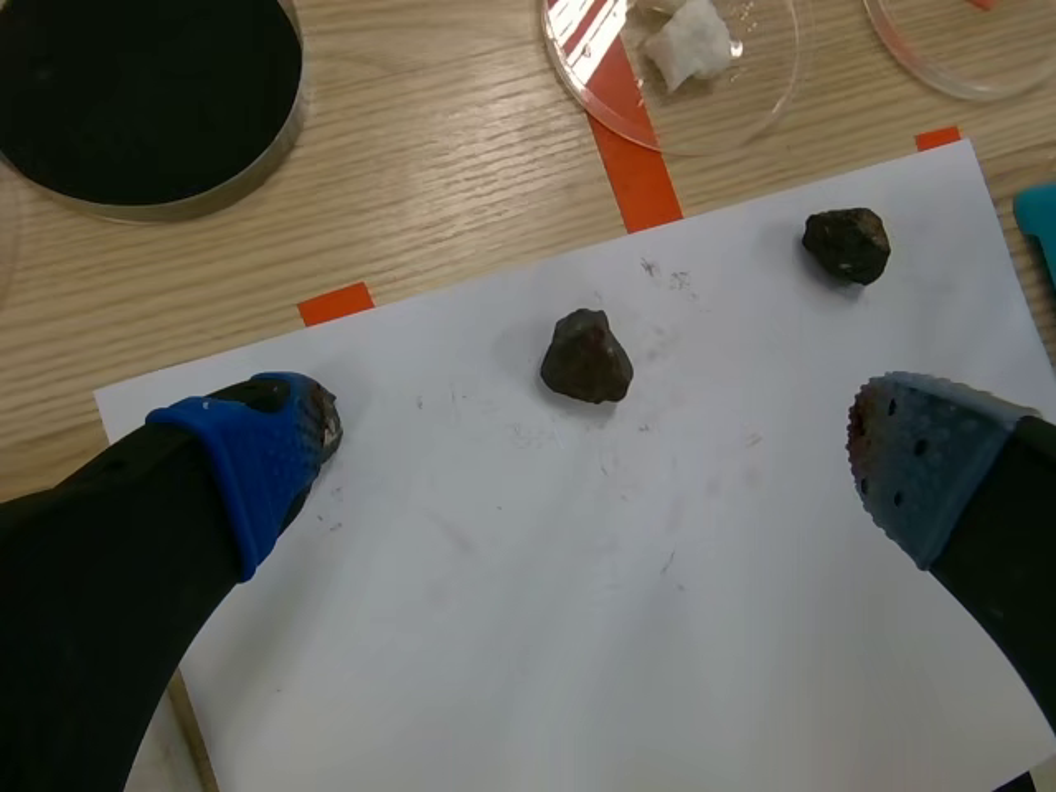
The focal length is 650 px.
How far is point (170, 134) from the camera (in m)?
0.176
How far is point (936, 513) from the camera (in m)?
0.087
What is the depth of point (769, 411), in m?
0.208
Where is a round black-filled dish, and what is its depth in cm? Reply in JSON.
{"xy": [141, 83], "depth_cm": 17.7}
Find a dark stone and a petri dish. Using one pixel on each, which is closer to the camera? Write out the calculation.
Dark stone: pixel (586, 358), depth ≈ 17.9 cm
Petri dish: pixel (751, 99), depth ≈ 21.8 cm
Compare the depths: 17.9 < 21.8
Closer: dark stone
